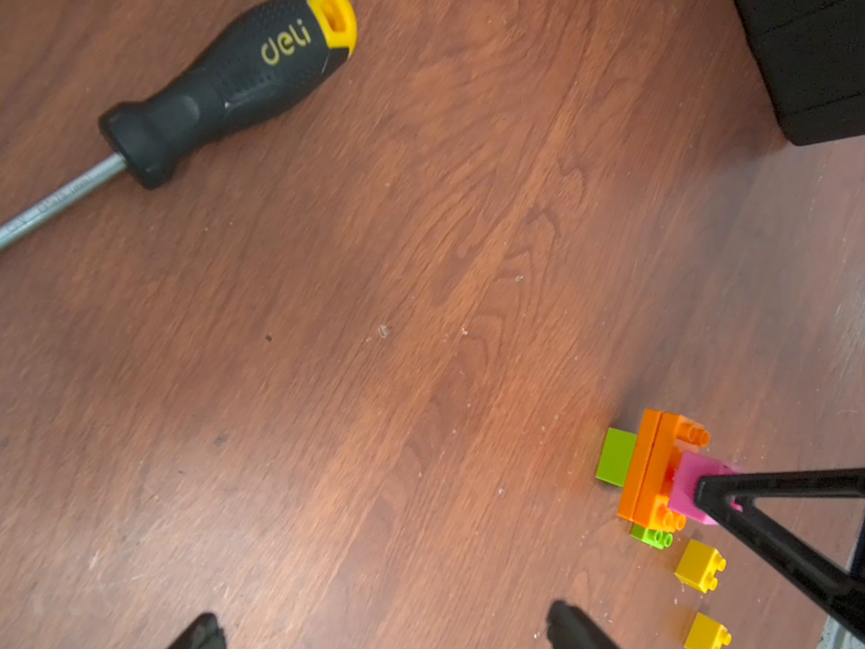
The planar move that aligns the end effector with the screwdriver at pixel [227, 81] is 5.1cm to the left and 10.3cm up.
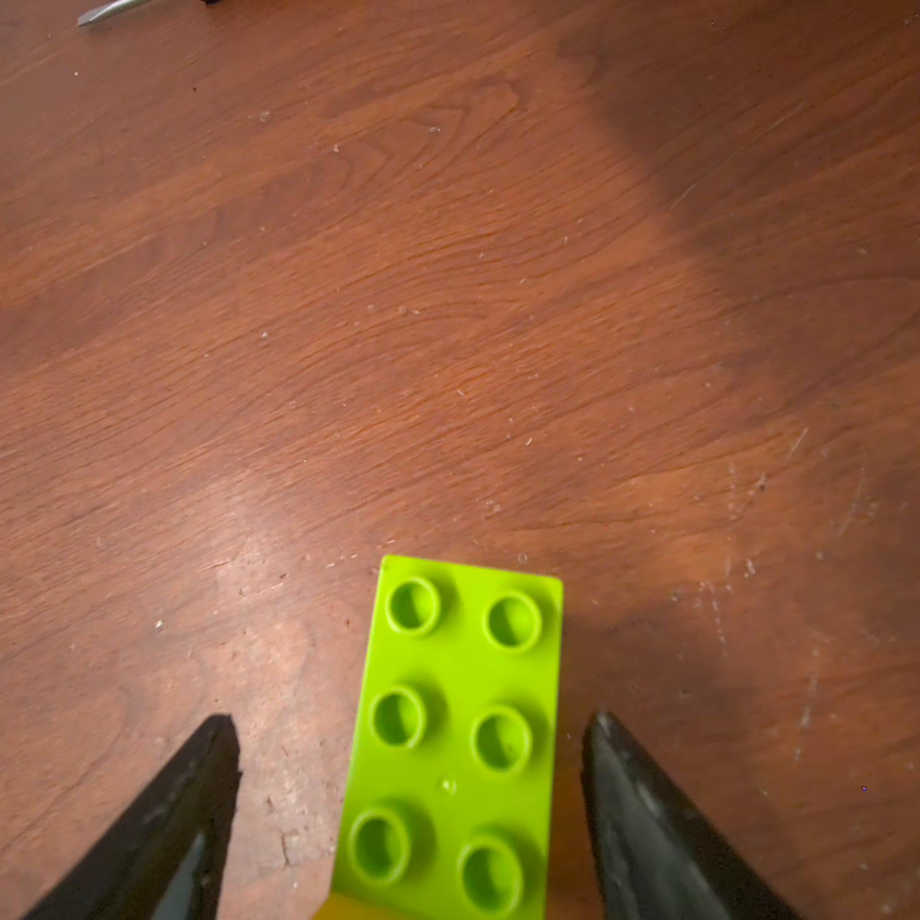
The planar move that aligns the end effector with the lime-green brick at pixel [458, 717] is 0.7cm to the right and 1.5cm up.
